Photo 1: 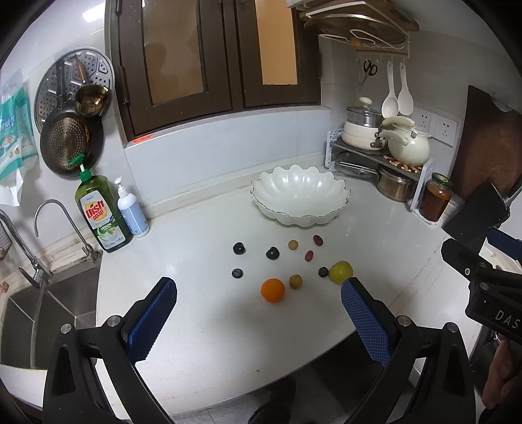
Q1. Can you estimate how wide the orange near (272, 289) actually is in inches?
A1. 1.8

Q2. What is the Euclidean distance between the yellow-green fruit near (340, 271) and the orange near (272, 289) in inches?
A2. 5.2

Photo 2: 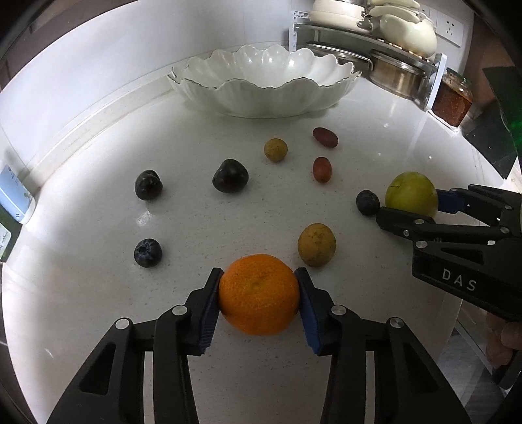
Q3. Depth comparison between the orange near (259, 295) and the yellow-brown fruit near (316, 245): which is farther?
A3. yellow-brown fruit

